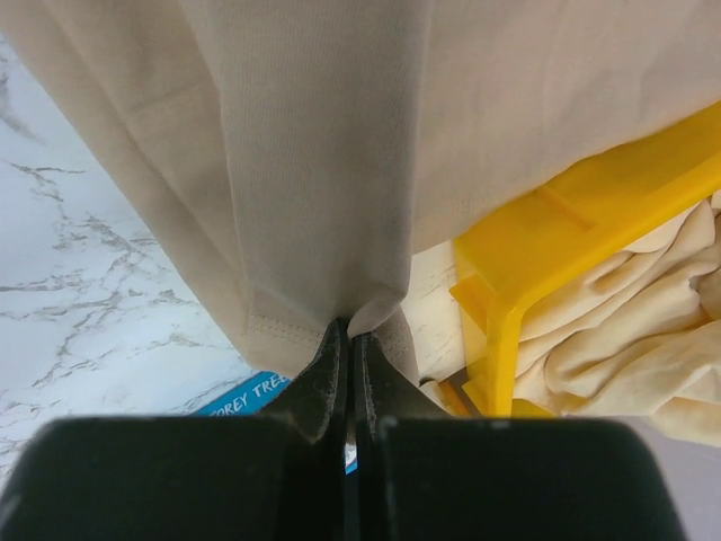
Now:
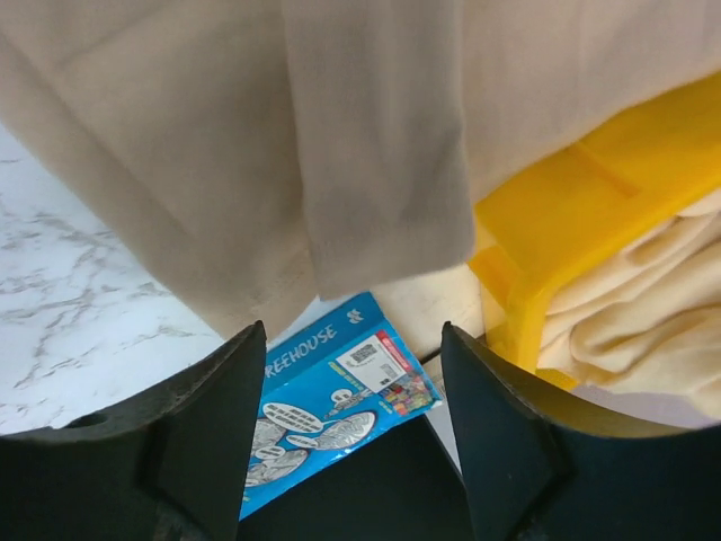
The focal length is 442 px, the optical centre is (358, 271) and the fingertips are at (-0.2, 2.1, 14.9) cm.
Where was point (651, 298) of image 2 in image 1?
[613, 325]
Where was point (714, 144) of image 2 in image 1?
[655, 189]
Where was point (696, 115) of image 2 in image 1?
[640, 166]
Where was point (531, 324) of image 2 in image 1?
[506, 341]
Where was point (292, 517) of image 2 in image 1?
out of view
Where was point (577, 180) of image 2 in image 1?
[544, 218]
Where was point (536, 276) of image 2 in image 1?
[508, 295]
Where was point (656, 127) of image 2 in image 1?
[608, 176]
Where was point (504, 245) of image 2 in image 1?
[483, 273]
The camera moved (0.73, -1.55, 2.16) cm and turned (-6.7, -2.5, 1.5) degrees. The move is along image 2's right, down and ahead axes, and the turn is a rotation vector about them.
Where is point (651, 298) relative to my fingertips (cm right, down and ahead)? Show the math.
Same point in image 1: (613, 325)
Lens distortion: small
With the camera's turn undone = (613, 325) rotated by (6.7, 2.5, -1.5) degrees = (638, 267)
Parallax in y = 267 - 298 = -31 px
Pixels from centre = 267 - 271 = -4 px
Depth = (focal length * move down - pixels from centre * move ahead) / parallax = (442 * (-1.55) - (-4) * 2.16) / (-31) = (-685.1 - (-8.64)) / (-31) = -676.46 / (-31) = 21.8 cm
Right of the camera ~ 14.7 cm
Down from the camera ~ 1.3 cm
From the fingertips = (right, down, depth) - fingertips = (14.7, 1.3, 21.8) - (-0.2, 2.1, 14.9) = (14.9, -0.8, 6.9) cm
If I closed now, would that point be between the fingertips? no
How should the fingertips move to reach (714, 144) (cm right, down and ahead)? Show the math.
Same point in image 1: (655, 189)
Lens distortion: small
With the camera's turn undone = (655, 189) rotated by (6.7, 2.5, -1.5) degrees = (691, 122)
Parallax in x = 691 - 714 = -23 px
Pixels from centre = 691 - 358 = 333 px
Depth = (focal length * move right - pixels from centre * move ahead) / parallax = (442 * 0.73 - 333 * 2.16) / (-23) = (322.66 - 719.28) / (-23) = -396.62 / (-23) = 17.2 cm
Right of the camera ~ 14.1 cm
Down from the camera ~ -5.0 cm
From the fingertips = (right, down, depth) - fingertips = (14.1, -5.0, 17.2) - (-0.2, 2.1, 14.9) = (14.3, -7.1, 2.3) cm
If I closed now, would that point be between the fingertips? no
